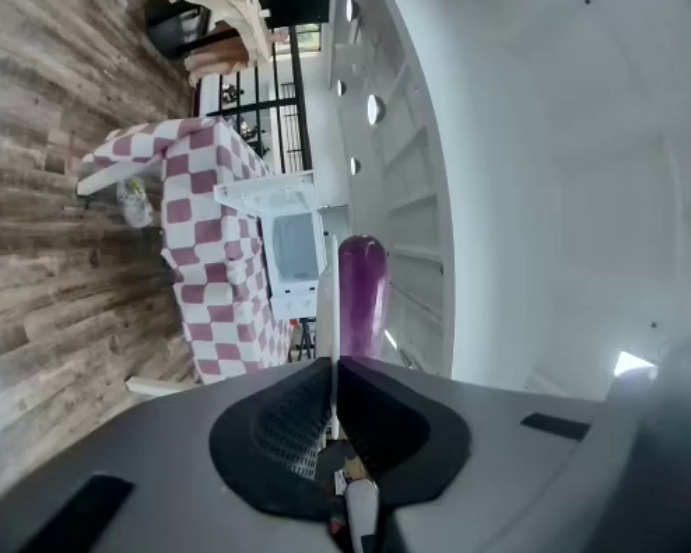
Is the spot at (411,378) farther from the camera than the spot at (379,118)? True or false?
False.

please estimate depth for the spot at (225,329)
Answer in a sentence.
Looking through the camera, the spot at (225,329) is about 23.5 inches away.

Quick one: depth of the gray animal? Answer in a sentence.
I can't find the gray animal in this picture.

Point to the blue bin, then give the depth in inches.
I can't tell, because I don't see any blue bin.

